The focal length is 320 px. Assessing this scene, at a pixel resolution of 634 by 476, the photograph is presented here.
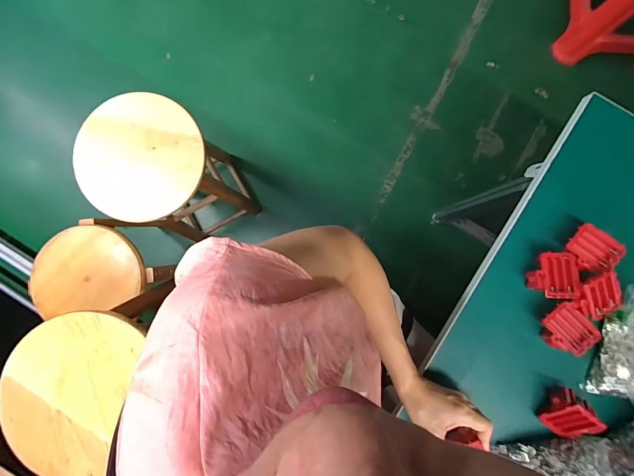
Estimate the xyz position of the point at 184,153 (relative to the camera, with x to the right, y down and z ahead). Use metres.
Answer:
(-0.294, -0.187, 0.712)

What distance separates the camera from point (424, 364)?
19.98 inches

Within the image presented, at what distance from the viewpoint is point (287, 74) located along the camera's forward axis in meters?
1.275

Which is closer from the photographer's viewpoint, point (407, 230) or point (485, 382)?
point (485, 382)

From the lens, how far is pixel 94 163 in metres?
0.705

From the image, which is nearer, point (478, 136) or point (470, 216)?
point (470, 216)

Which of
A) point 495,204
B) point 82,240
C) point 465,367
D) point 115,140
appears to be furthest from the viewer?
point 495,204

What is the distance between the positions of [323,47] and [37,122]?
133.2 cm

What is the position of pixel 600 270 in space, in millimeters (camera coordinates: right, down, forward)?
(410, 46, 465)

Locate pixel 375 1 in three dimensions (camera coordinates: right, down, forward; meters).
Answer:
(0.227, -0.915, 1.243)

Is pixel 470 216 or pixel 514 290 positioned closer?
pixel 514 290

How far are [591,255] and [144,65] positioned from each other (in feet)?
4.993

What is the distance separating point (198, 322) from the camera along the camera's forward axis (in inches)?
7.06

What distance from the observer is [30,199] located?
1575 millimetres

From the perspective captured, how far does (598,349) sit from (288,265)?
0.549m

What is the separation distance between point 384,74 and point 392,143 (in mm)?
268

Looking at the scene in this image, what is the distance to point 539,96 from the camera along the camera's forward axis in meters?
1.272

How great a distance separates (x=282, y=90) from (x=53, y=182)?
1.238 meters

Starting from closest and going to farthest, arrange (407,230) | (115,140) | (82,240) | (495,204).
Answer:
(115,140) → (82,240) → (495,204) → (407,230)

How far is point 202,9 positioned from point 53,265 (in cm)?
110.3

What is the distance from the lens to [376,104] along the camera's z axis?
3.951 feet

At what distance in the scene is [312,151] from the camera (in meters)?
1.259

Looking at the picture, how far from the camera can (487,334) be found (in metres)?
0.510
